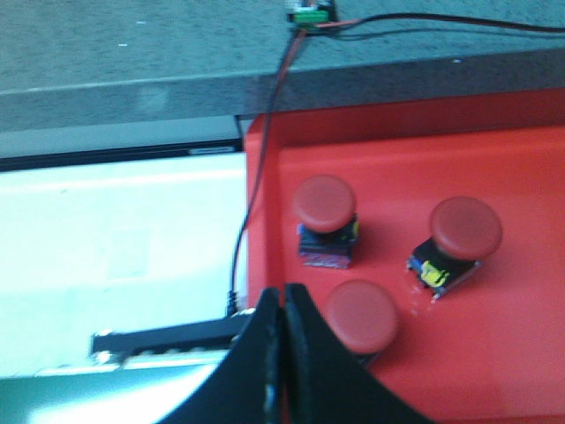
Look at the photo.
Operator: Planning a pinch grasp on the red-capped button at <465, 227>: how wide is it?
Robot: Around 37 millimeters.
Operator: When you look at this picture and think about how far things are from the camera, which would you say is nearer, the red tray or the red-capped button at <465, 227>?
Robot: The red-capped button.
